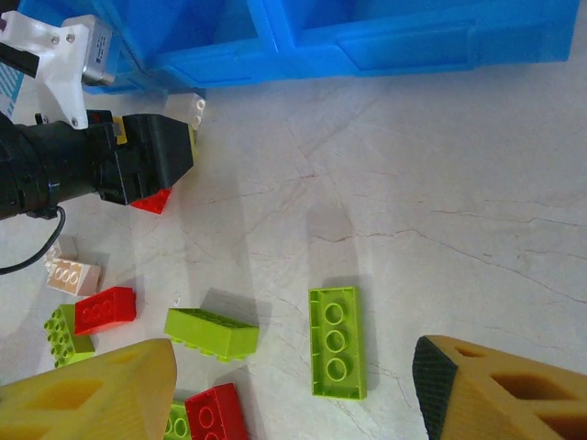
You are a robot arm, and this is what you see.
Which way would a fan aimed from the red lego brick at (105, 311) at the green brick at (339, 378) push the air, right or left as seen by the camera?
right

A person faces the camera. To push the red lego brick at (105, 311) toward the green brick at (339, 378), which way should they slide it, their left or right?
left

